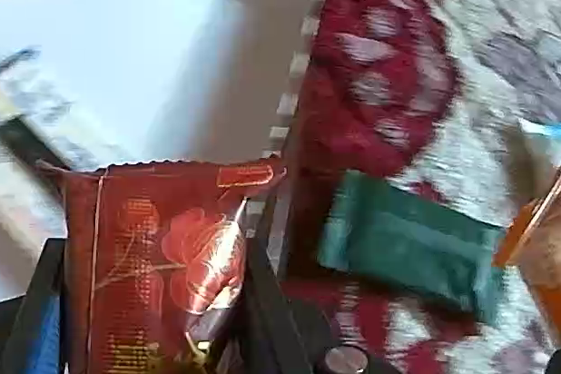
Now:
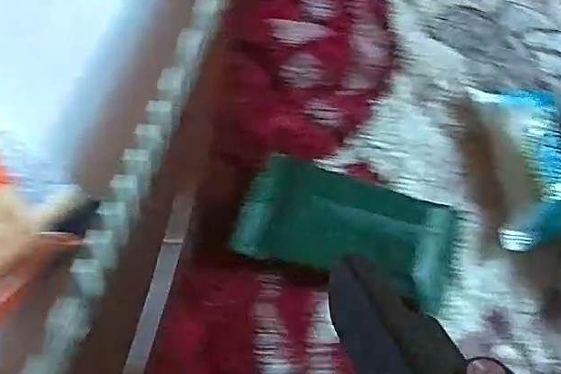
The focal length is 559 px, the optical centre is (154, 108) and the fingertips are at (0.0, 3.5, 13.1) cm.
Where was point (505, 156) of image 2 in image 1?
[546, 183]
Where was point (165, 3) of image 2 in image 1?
[252, 14]
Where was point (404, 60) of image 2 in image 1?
[463, 86]
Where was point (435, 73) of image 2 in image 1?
[489, 101]
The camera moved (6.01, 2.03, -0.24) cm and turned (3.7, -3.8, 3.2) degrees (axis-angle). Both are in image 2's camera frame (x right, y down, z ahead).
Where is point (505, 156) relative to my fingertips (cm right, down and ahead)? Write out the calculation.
In image 1: (546, 183)
Lens distortion: too large to triangulate
Estimated depth ≈ 22.6 cm
Right of the camera ≈ 16.6 cm
Down from the camera ≈ 2.3 cm
From the fingertips = (right, down, depth) - fingertips = (16.6, 2.3, 22.6) - (0.0, 3.5, 13.1) = (16.6, -1.2, 9.5) cm
If I closed now, would that point be between the fingertips? no
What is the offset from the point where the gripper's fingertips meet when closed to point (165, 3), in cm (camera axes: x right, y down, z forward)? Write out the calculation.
In image 1: (252, 14)
Lens distortion: small
With the camera's turn undone = (252, 14) rotated by (-3.7, 3.8, -3.2) degrees = (285, 43)
Shift in x = 285 - 165 = 120 px
Pixels from centre = 285 - 154 = 131 px
Depth = (focal length · move right - pixels from centre · move ahead) / shift = (559 · 6.01 - 131 · (-0.24)) / 120 = (3359.59 - (-31.44)) / 120 = 3391.03 / 120 = 28.3 cm
Right of the camera = (x - centre x) · depth / focal length = (165 - 154) · 28.3 / 559 = 0.6 cm
Down from the camera = (y - centre y) · depth / focal length = (3 - 108) · 28.3 / 559 = -5.3 cm
From the fingertips = (right, down, depth) - fingertips = (0.6, -5.3, 28.3) - (0.0, 3.5, 13.1) = (0.6, -8.8, 15.2) cm
If I closed now, would that point be between the fingertips? no
